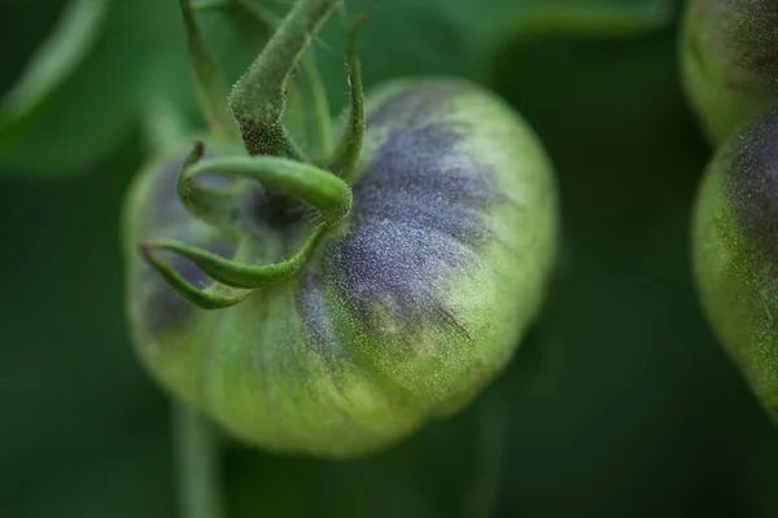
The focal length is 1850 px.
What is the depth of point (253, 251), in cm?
25.0
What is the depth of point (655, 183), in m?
0.322
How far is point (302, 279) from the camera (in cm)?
24.5
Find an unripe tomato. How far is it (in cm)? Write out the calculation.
Pixel: (362, 281)
Edges: (167, 386), (549, 176)
Size in the image = √((549 − 167)² + (386 − 176)²) = 436 px
Real size ≈ 5.8 cm
Distance = focal length × real size / size in the image = 1850 × 5.8 / 436 = 24.6 cm
